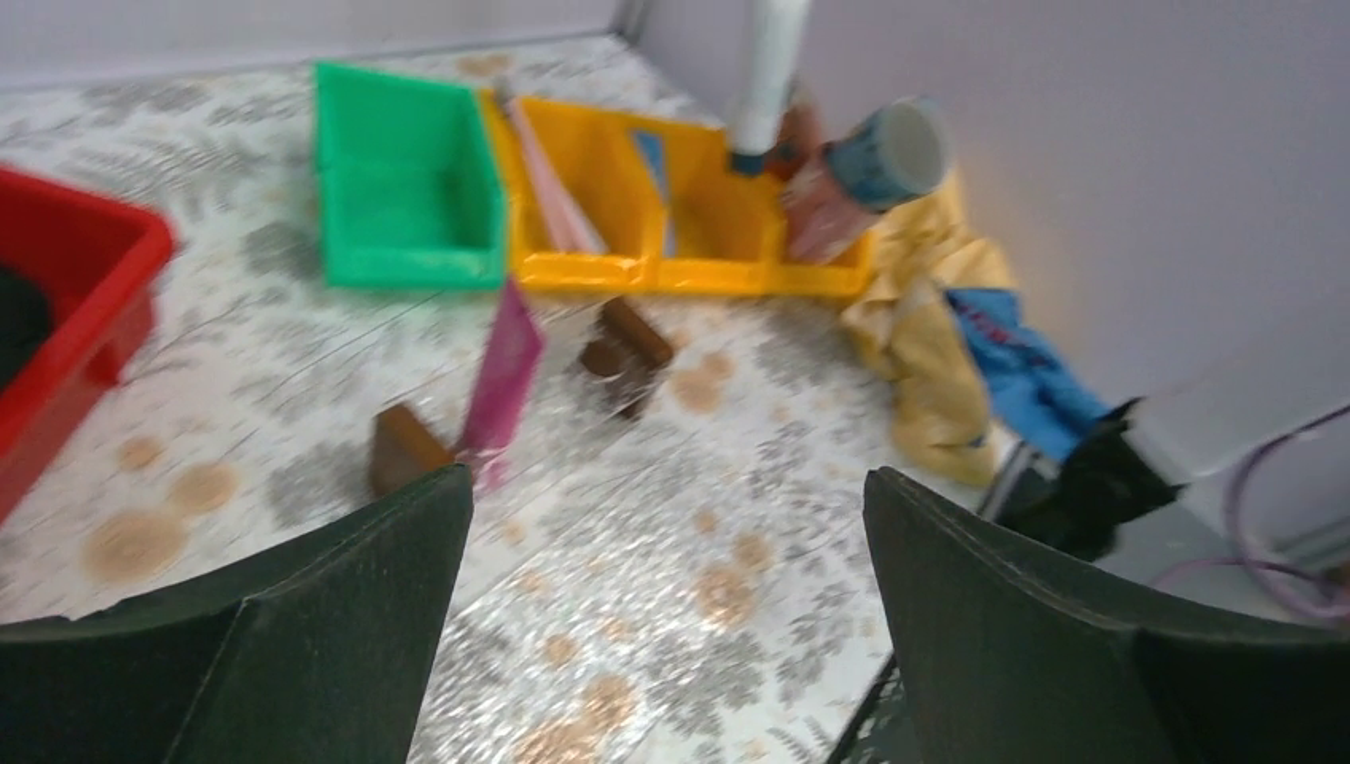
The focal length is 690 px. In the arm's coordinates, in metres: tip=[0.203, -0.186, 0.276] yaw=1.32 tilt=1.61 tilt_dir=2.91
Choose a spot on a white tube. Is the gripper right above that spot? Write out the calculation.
White tube: at (752, 110)
Going straight down, the gripper lands: below the image
Error right in the image ~ 0.077 m
Error up in the image ~ 0.353 m
Image right, in the arm's axes = (cos(yaw), sin(yaw)) = (cos(1.32), sin(1.32)) = (0.248, 0.969)
Image up, in the arm's axes = (-sin(yaw), cos(yaw)) = (-0.969, 0.248)
Move = error right * image right + error up * image up = 0.077 * (0.248, 0.969) + 0.353 * (-0.969, 0.248) = (-0.323, 0.162) m
Goal = tip + move = (0.203, -0.186) + (-0.323, 0.162) = (-0.120, -0.024) m
Distance to move = sqrt((-0.323)**2 + 0.162**2) = 0.361 m
Lined up (within 0.02 m)? 0.361 >= 0.02, so no
